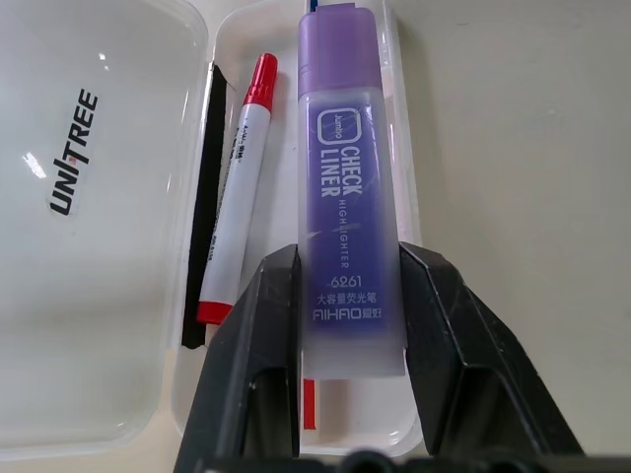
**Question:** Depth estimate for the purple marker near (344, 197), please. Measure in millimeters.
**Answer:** 91mm.

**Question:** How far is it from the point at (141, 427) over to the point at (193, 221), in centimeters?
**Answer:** 7.8cm.

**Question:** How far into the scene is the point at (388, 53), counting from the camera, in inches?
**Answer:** 6.7in.

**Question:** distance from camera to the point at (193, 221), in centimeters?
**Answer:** 16.0cm.

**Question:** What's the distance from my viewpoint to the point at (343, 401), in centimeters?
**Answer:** 12.8cm.

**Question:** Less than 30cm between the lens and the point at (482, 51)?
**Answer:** Yes.

